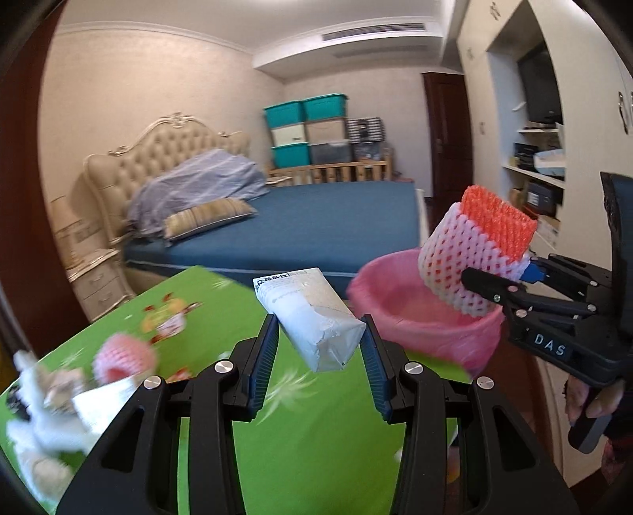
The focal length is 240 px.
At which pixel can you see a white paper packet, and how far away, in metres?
[309,317], 0.107 metres

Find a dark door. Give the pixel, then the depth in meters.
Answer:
[447, 135], 2.851 meters

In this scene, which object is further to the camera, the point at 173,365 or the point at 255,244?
the point at 255,244

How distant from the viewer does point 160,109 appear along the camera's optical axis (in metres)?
1.643

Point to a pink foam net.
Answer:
(123, 357)

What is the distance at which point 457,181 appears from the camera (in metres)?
3.081

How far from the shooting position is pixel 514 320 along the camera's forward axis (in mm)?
96

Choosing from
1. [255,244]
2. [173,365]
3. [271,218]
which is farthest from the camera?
[271,218]

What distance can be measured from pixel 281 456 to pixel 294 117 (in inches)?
139.15

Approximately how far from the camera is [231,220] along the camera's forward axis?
1.322m

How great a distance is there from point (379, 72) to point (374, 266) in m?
4.023

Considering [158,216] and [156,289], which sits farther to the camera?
[158,216]

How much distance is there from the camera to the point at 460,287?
167 mm

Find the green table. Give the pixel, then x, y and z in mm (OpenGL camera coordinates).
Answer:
(309, 436), at (-9, -156, -178)

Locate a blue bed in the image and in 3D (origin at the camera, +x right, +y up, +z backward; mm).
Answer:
(317, 230), at (-7, 136, -1053)

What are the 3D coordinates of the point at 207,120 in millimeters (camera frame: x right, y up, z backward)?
(-1261, 1605, -2226)

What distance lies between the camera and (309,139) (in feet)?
10.048

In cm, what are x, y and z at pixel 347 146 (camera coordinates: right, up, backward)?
(36.8, 149.6, -290.9)

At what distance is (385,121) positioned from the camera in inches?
130.59

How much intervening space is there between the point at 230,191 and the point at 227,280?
157.0 centimetres

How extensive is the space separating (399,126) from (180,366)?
158.17 inches

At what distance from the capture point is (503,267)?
0.136 metres
